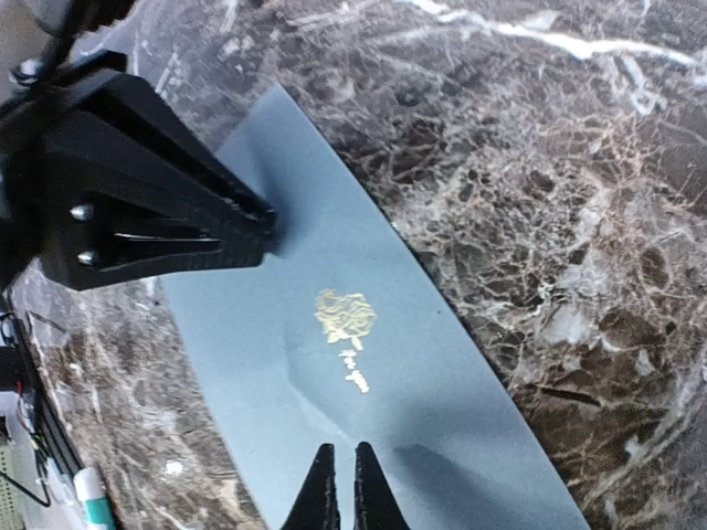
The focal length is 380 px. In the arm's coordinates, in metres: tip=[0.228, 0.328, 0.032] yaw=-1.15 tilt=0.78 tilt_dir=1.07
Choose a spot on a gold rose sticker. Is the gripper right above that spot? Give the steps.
Gold rose sticker: pixel (347, 317)
Spot straight below the gripper: (375, 439)
Gap right in the image: about -0.010 m
Gap up in the image: about 0.039 m
Image right, in the arm's axes = (cos(yaw), sin(yaw)) = (cos(-1.15), sin(-1.15)) = (0.408, -0.913)
Image up, in the arm's axes = (-sin(yaw), cos(yaw)) = (0.913, 0.408)
Move = gap right * image right + gap up * image up = -0.010 * (0.408, -0.913) + 0.039 * (0.913, 0.408) = (0.032, 0.025) m
Target = tip + move = (0.228, 0.328) + (0.032, 0.025) = (0.260, 0.353) m
Distance to move = sqrt(0.032^2 + 0.025^2) = 0.041 m
Lined up (within 0.02 m)? 0.041 >= 0.02, so no
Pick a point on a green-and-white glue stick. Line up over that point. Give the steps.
Green-and-white glue stick: pixel (86, 480)
Spot straight below the gripper: (375, 439)
Gap right in the image: about -0.233 m
Gap up in the image: about -0.090 m
Image right, in the arm's axes = (cos(yaw), sin(yaw)) = (cos(-1.15), sin(-1.15)) = (0.408, -0.913)
Image up, in the arm's axes = (-sin(yaw), cos(yaw)) = (0.913, 0.408)
Move = gap right * image right + gap up * image up = -0.233 * (0.408, -0.913) + (-0.090) * (0.913, 0.408) = (-0.177, 0.176) m
Target = tip + move = (0.228, 0.328) + (-0.177, 0.176) = (0.051, 0.504) m
Distance to move = sqrt((-0.177)^2 + 0.176^2) = 0.250 m
Lined up to begin with (within 0.02 m)? 0.250 >= 0.02, so no
